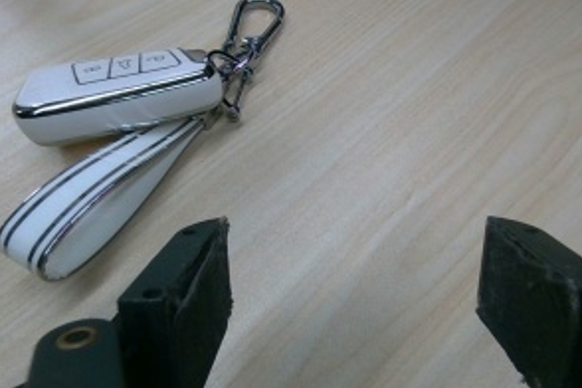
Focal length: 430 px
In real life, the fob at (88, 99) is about 6.5 centimetres long.
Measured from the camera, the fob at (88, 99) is 13.8 centimetres away.
